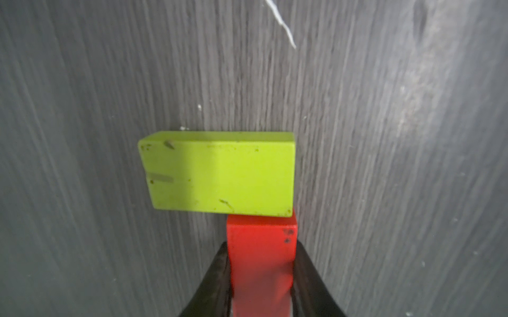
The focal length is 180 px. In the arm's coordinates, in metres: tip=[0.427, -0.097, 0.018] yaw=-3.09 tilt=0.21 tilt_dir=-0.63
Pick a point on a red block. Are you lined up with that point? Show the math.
Red block: at (261, 255)
Going straight down, the gripper lands at: (258, 253)
Offset right in the picture ≈ 0.004 m
Offset up in the picture ≈ 0.014 m
Picture right, in the arm's axes = (cos(yaw), sin(yaw)) = (cos(-3.09), sin(-3.09)) = (-0.999, -0.052)
Picture up, in the arm's axes = (-sin(yaw), cos(yaw)) = (0.052, -0.999)
Move = offset right × picture right + offset up × picture up = 0.004 × (-0.999, -0.052) + 0.014 × (0.052, -0.999) = (-0.003, -0.014) m
Goal = tip + move = (0.427, -0.097) + (-0.003, -0.014) = (0.424, -0.111) m
Distance to move = √((-0.003)² + (-0.014)²) = 0.014 m
Lined up (within 0.02 m)? 0.014 < 0.02, so yes
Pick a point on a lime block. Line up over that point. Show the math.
Lime block: at (219, 173)
Going straight down, the gripper lands at: (258, 253)
Offset right in the picture ≈ -0.012 m
Offset up in the picture ≈ 0.050 m
Picture right, in the arm's axes = (cos(yaw), sin(yaw)) = (cos(-3.09), sin(-3.09)) = (-0.999, -0.052)
Picture up, in the arm's axes = (-sin(yaw), cos(yaw)) = (0.052, -0.999)
Move = offset right × picture right + offset up × picture up = -0.012 × (-0.999, -0.052) + 0.050 × (0.052, -0.999) = (0.015, -0.049) m
Goal = tip + move = (0.427, -0.097) + (0.015, -0.049) = (0.442, -0.146) m
Distance to move = √(0.015² + (-0.049)²) = 0.051 m
Already lined up (within 0.02 m)? 0.051 ≥ 0.02, so no
